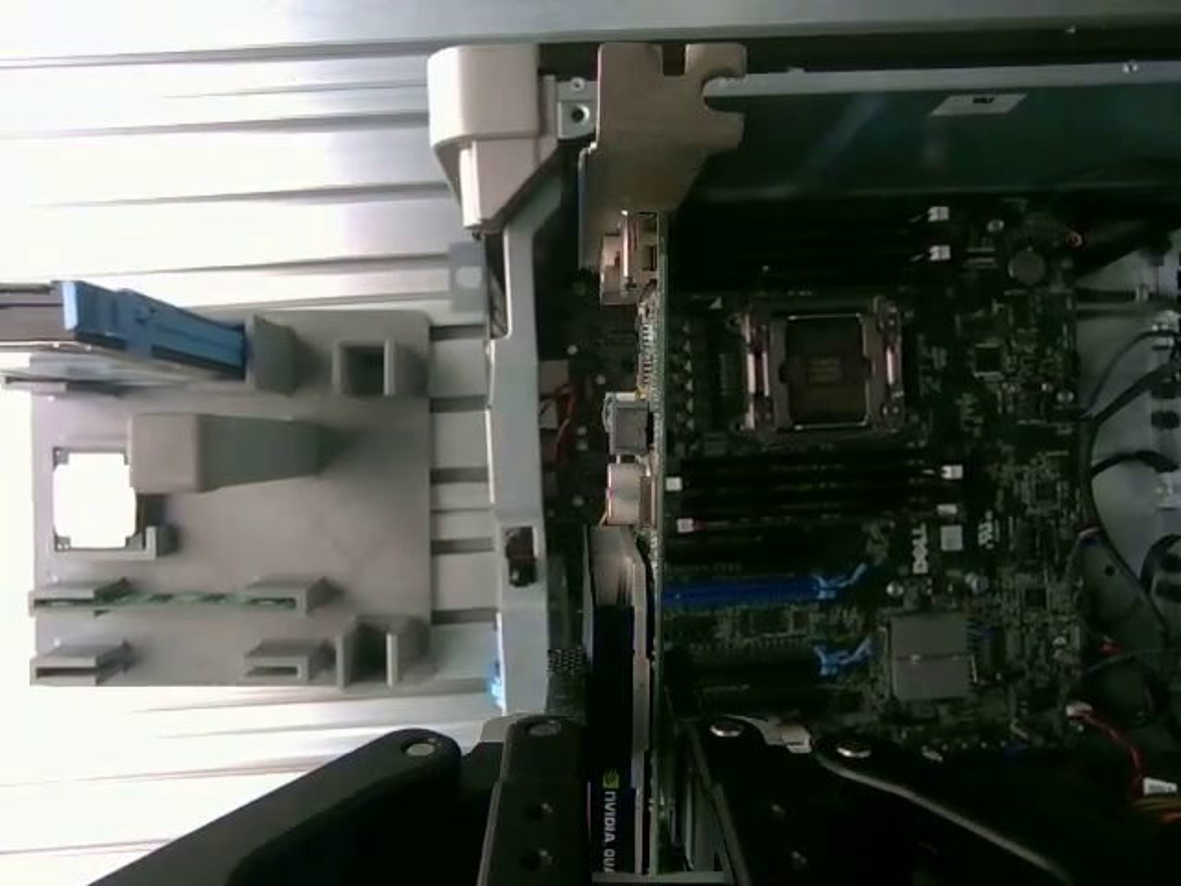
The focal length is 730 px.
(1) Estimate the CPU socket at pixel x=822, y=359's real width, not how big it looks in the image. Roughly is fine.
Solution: 84 millimetres
